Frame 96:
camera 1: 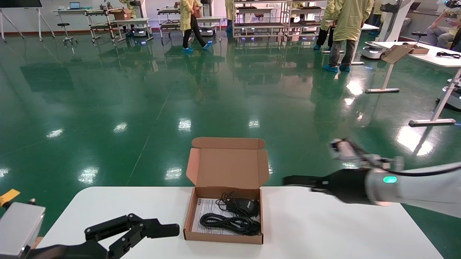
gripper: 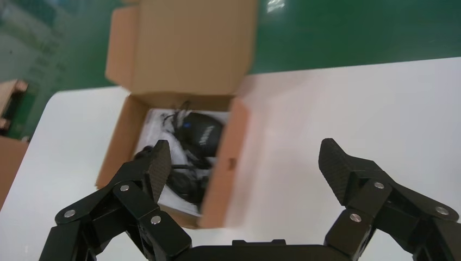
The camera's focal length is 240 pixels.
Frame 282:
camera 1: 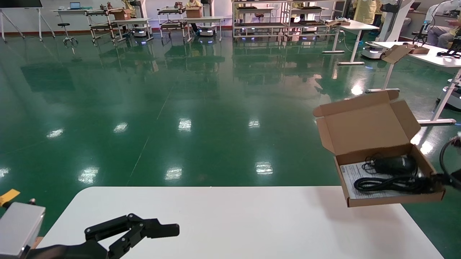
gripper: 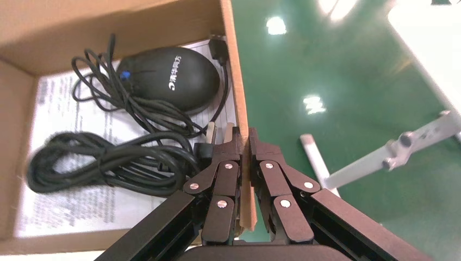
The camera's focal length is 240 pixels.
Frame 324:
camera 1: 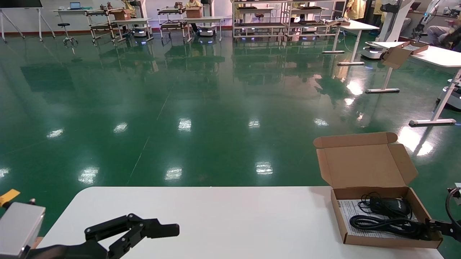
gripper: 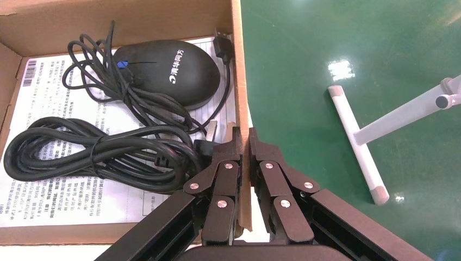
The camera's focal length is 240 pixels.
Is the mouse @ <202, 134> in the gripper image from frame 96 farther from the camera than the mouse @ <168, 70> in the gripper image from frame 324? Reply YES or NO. YES
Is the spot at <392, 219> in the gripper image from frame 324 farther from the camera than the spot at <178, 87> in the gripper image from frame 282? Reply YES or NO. YES
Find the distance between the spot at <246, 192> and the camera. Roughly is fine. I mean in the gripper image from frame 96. 33 centimetres
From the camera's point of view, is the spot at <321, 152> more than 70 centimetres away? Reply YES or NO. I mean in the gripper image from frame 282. NO
